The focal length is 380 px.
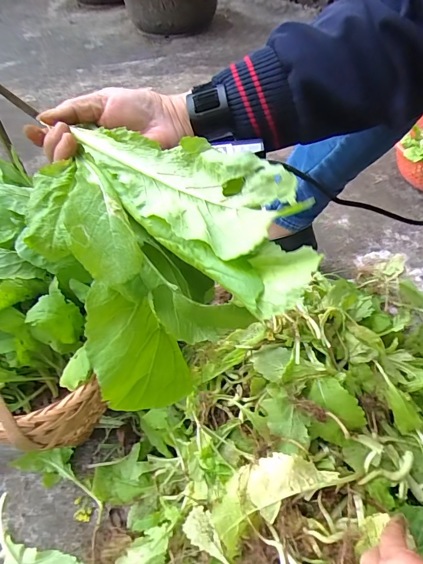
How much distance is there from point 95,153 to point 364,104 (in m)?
0.218

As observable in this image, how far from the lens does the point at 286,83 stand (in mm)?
307

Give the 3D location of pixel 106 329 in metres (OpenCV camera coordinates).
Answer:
(-0.077, 0.035, 0.280)

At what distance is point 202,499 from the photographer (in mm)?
414

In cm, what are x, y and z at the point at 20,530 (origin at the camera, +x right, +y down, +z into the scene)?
(-23.2, 30.2, 46.2)

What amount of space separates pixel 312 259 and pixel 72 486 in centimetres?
45.9

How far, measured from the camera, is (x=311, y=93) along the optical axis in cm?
30.6

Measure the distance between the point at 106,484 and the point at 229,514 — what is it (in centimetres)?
18.8

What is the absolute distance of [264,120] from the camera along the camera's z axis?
0.324 metres

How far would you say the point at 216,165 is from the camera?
0.823 ft

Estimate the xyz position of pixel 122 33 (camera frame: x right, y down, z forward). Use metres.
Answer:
(-0.482, -1.345, 2.057)

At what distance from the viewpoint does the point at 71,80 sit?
5.207ft

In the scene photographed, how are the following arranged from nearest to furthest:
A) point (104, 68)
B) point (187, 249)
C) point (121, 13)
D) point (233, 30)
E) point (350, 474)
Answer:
point (187, 249), point (350, 474), point (104, 68), point (233, 30), point (121, 13)

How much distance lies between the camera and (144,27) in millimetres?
1895

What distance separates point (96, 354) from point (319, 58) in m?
0.280

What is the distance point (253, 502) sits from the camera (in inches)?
15.09

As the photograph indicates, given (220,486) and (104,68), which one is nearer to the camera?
(220,486)

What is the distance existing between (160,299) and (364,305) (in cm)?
39.1

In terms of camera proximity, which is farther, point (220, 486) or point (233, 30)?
point (233, 30)

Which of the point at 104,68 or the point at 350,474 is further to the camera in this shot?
the point at 104,68

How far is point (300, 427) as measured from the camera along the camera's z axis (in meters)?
0.413

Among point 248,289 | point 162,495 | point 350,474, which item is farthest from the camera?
point 162,495

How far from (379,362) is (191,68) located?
152.9 centimetres
